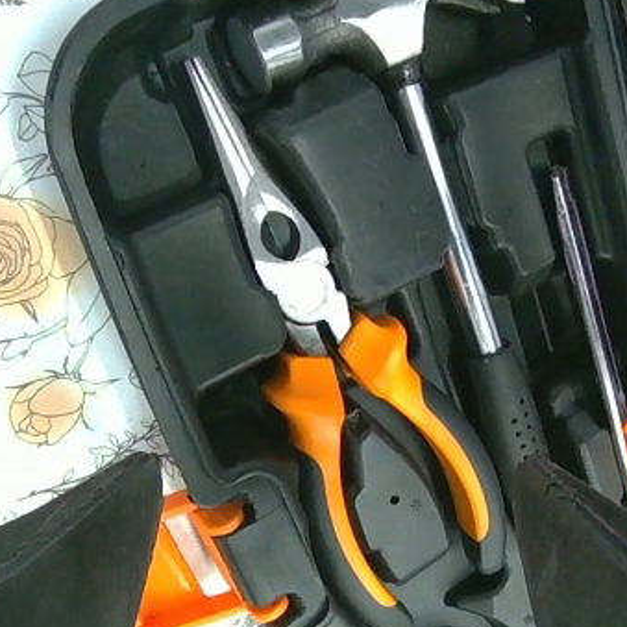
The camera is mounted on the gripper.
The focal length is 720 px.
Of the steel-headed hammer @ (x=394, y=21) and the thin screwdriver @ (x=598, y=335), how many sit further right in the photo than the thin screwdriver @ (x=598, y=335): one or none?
none
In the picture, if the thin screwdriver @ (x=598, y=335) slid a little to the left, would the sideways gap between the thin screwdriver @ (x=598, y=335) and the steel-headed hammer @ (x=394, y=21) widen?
no
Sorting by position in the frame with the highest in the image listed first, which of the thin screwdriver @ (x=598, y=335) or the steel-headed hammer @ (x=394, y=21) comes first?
the steel-headed hammer
